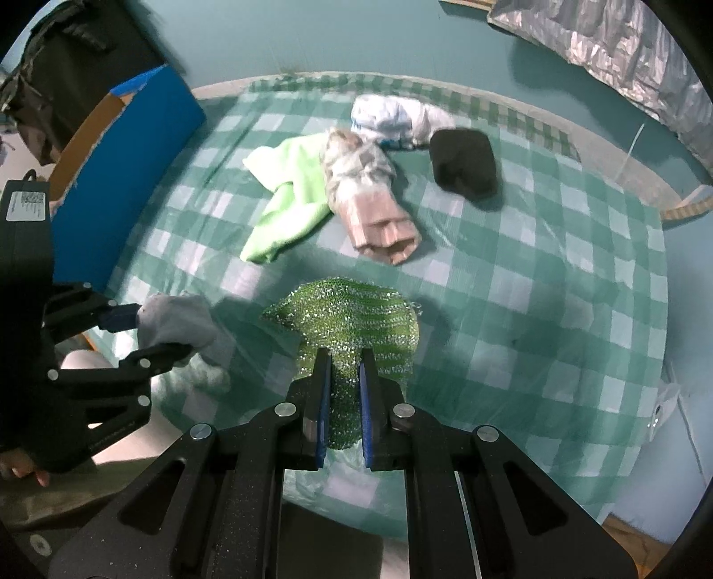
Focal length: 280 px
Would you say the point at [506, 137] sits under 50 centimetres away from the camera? Yes.
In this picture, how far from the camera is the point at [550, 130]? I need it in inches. 21.2 inches.
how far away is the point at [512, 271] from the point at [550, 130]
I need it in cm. 74.8 centimetres.
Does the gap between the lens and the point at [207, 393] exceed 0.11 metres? Yes.
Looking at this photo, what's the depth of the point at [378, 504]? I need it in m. 0.152 metres.
